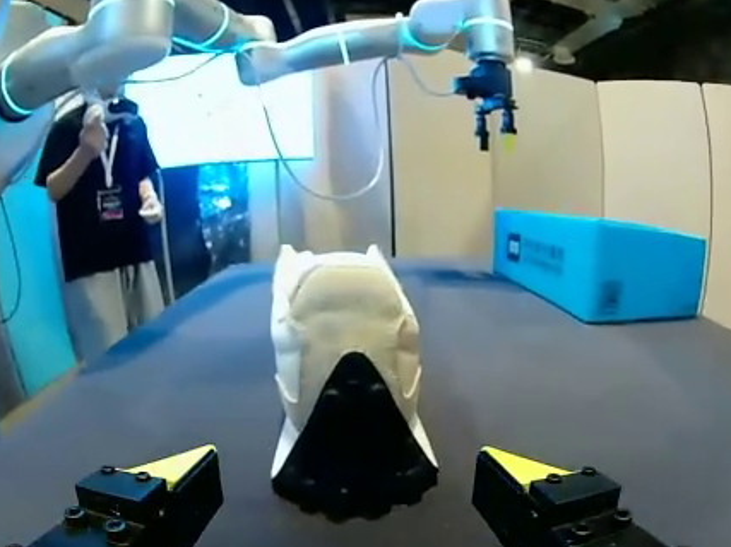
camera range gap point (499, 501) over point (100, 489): 0.028 meters
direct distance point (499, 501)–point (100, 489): 0.108 meters
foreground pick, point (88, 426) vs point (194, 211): point (88, 426)
